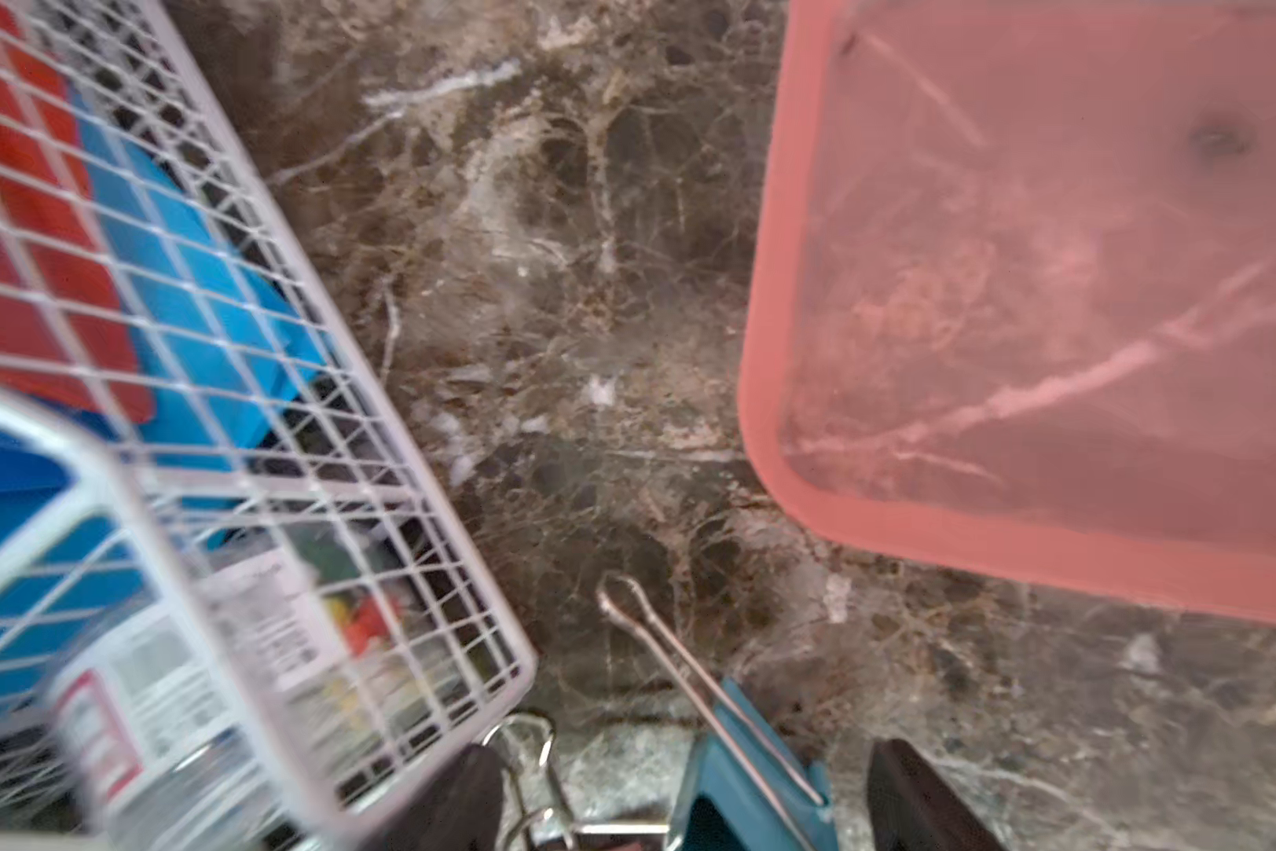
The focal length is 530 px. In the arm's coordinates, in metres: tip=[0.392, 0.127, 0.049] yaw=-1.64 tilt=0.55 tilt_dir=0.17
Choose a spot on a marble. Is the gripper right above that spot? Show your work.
Marble: pixel (509, 159)
Going straight down, the gripper lands at: (684, 771)
Error right in the image: about -0.054 m
Error up in the image: about 0.134 m
Image right, in the arm's axes = (cos(yaw), sin(yaw)) = (cos(-1.64), sin(-1.64)) = (-0.069, -0.998)
Image up, in the arm's axes = (-sin(yaw), cos(yaw)) = (0.998, -0.069)
Move = error right * image right + error up * image up = -0.054 * (-0.069, -0.998) + 0.134 * (0.998, -0.069) = (0.137, 0.045) m
Goal = tip + move = (0.392, 0.127) + (0.137, 0.045) = (0.529, 0.172) m
Length of the move = sqrt(0.137^2 + 0.045^2) = 0.144 m
Lined up (within 0.02 m)? 0.144 >= 0.02, so no
